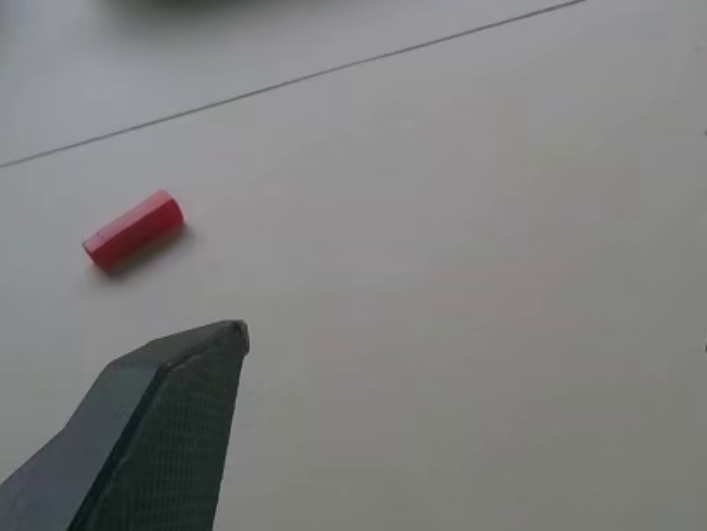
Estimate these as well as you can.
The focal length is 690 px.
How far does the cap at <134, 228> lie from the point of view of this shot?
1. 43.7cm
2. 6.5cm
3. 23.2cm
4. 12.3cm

3

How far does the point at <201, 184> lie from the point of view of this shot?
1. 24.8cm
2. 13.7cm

1

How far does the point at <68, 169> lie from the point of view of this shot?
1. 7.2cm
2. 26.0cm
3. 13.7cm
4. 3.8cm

2

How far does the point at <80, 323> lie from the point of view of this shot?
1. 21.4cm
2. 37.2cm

1

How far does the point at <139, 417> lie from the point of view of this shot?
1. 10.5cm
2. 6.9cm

2

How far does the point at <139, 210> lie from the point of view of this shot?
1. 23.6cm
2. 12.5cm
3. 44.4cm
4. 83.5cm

1

